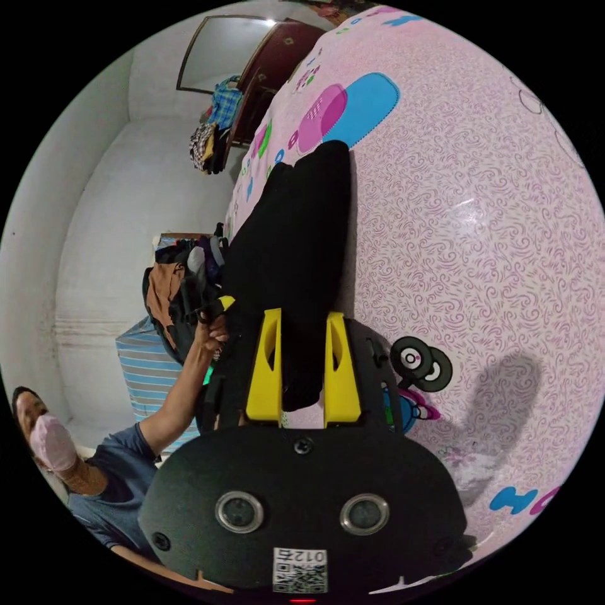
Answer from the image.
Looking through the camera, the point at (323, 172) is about 16 cm away.
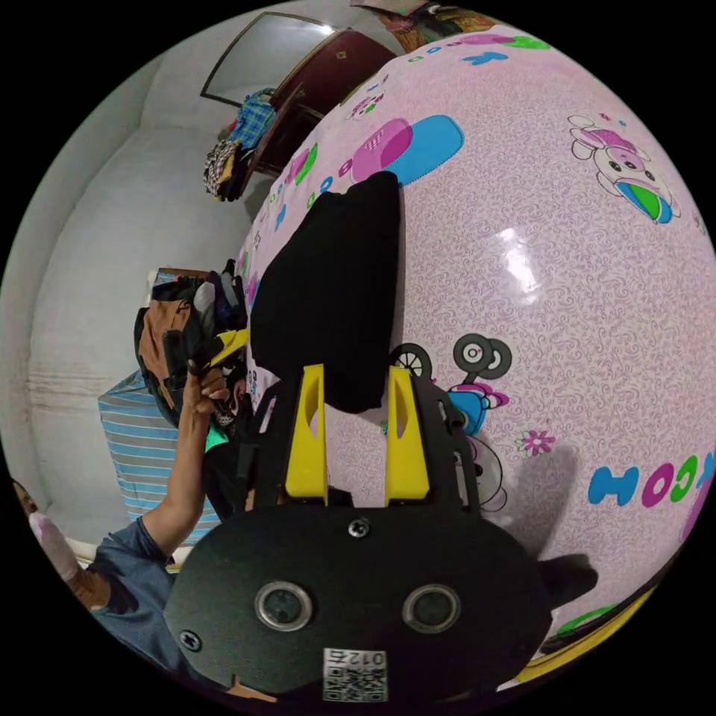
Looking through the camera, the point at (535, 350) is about 14 cm away.
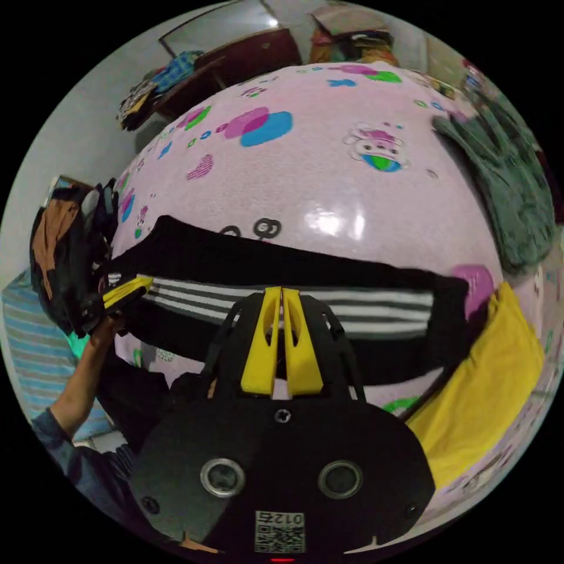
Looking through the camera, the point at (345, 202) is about 24 cm away.
